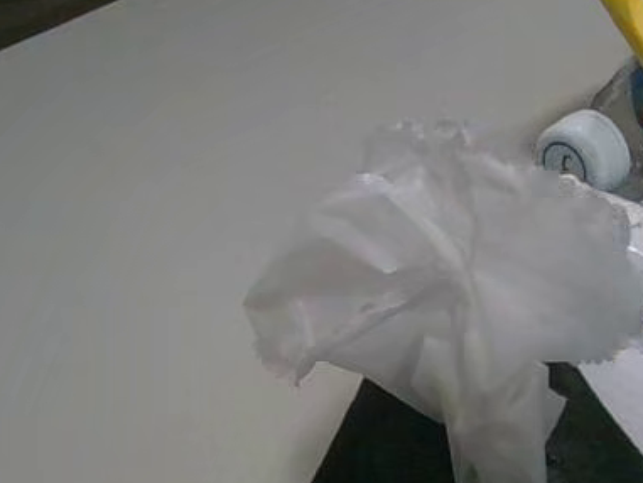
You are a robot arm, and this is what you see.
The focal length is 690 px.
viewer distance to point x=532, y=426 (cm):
6.2
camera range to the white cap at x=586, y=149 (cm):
21.2
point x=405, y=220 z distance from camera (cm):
7.5
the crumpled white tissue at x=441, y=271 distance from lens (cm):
7.0
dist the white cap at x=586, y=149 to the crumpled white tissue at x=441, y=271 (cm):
16.2
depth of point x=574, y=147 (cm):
21.4
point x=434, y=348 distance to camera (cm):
6.8
